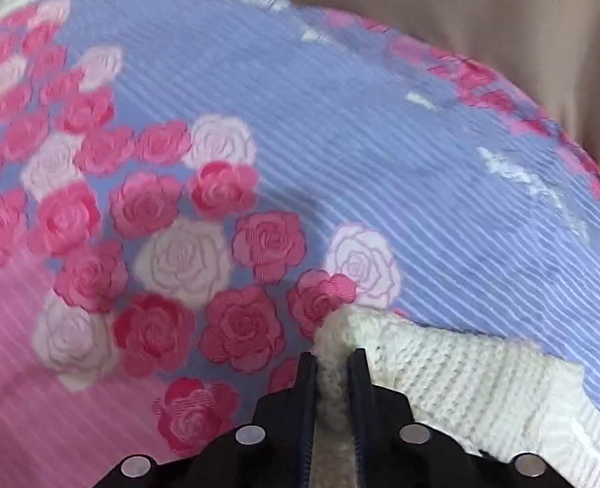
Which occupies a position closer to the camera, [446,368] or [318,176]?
[446,368]

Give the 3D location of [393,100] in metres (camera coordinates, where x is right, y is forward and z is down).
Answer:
(0.054, 0.208, -0.085)

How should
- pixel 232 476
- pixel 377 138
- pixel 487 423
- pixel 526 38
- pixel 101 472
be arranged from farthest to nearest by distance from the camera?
pixel 526 38 → pixel 377 138 → pixel 487 423 → pixel 101 472 → pixel 232 476

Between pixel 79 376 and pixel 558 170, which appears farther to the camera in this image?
pixel 558 170

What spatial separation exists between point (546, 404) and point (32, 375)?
0.218 m

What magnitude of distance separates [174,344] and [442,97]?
0.257 metres

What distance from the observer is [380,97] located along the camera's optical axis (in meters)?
0.207

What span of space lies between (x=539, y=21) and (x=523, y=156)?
0.119 metres

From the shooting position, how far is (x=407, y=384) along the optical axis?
5.25 inches

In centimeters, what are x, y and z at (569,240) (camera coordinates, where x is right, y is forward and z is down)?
(17.5, 20.2, -0.5)

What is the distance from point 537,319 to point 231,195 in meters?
0.166

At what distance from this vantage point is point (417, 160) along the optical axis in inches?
7.51

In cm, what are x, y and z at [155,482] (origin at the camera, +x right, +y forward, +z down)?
(-3.1, 6.2, 4.8)

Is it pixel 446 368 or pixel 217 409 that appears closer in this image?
pixel 217 409

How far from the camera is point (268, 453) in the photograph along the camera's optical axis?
0.073 metres

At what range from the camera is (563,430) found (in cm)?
13.6

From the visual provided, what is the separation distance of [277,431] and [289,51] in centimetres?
20.3

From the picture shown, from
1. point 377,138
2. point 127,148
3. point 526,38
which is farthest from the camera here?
point 526,38

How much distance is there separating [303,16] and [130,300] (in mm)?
250

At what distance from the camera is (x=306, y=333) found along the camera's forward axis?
13.8cm

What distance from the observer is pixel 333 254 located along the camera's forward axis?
0.510 feet

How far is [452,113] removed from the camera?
8.92 inches

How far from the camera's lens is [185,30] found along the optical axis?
19.7 cm
